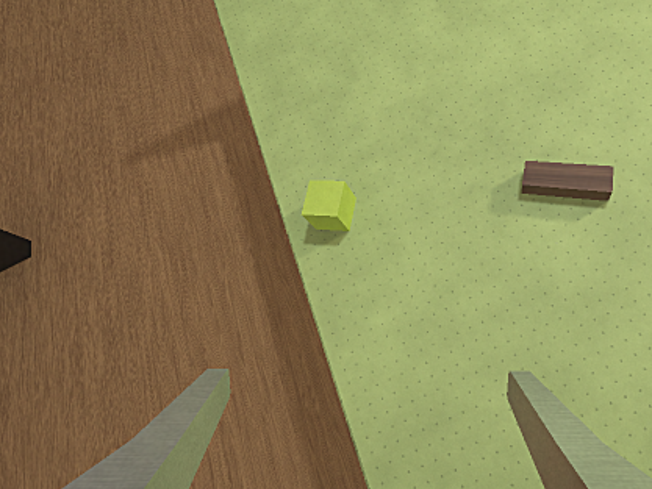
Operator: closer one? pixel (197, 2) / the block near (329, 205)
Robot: The block near (329, 205)
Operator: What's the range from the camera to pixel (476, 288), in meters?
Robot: ~0.304 m
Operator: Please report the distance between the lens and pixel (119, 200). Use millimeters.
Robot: ~1419 mm
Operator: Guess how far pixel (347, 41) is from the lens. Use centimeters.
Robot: ~43.0 cm
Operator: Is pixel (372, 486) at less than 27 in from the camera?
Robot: Yes
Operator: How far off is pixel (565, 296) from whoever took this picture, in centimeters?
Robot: ~28.0 cm
